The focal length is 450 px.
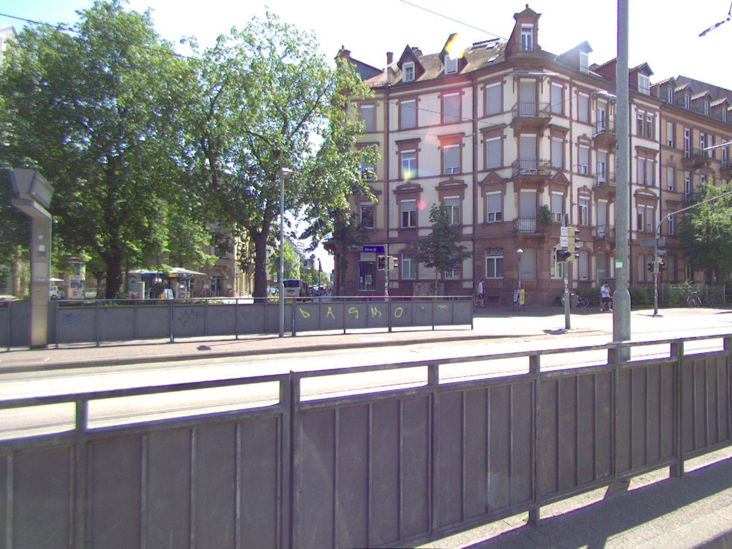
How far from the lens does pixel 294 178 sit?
1743cm

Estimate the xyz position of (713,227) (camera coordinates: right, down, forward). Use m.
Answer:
(24.82, -3.26, 30.56)

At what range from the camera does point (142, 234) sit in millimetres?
19202

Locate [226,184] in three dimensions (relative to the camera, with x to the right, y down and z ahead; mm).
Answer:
(-5696, -3562, 19028)

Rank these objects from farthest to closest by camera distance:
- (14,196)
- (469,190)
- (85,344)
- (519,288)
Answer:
1. (469,190)
2. (519,288)
3. (85,344)
4. (14,196)

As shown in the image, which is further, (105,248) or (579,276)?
(579,276)

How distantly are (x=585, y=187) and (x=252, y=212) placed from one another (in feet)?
76.8

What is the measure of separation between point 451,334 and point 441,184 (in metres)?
22.3

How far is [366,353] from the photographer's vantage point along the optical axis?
954 cm

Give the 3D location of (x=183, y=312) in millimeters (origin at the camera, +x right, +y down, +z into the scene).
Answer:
(-4232, 845, 10806)

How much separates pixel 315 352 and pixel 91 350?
422cm

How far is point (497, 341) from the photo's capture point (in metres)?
11.2

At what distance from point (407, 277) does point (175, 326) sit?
24.0 m

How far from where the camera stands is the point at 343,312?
41.2ft

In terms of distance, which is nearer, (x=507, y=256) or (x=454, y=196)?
(x=507, y=256)

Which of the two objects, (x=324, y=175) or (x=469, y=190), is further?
(x=469, y=190)

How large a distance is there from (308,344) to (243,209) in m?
13.3

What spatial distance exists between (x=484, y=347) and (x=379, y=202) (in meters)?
25.3

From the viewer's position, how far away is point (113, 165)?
18273mm

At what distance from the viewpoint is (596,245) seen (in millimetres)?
32203

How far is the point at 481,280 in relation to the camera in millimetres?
30824

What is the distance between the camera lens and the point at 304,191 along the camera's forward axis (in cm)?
2004

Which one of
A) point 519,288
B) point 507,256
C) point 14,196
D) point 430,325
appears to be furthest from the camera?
point 507,256
